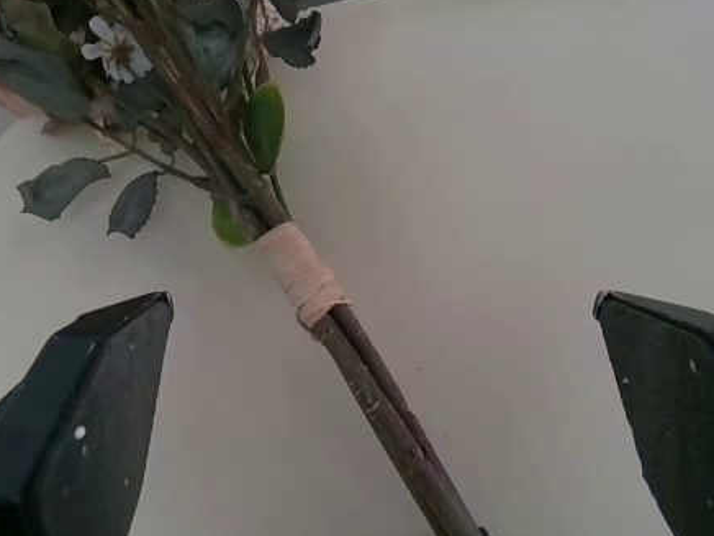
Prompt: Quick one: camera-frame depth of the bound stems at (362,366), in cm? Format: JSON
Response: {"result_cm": 15.5}

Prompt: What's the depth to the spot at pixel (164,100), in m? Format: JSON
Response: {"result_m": 0.185}

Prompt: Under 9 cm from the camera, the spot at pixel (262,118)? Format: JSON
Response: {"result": false}

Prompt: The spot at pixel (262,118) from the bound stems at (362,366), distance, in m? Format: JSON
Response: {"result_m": 0.077}

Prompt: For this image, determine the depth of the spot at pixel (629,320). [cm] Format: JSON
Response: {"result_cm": 9.5}

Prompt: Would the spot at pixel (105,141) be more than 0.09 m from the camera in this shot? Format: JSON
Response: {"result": true}

